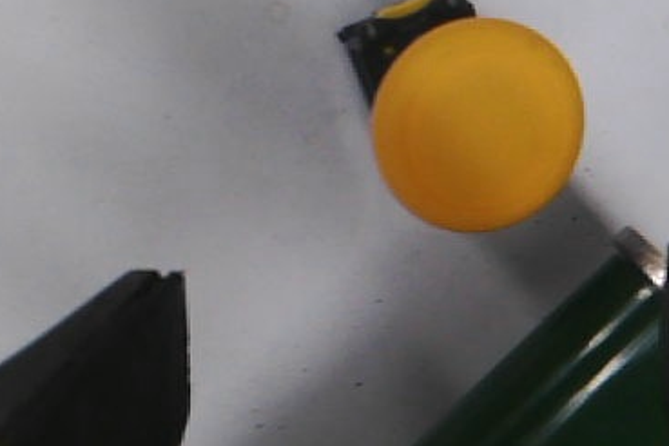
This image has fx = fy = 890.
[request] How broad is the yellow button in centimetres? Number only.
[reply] 3.8
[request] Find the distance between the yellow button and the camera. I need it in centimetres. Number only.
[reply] 15.7
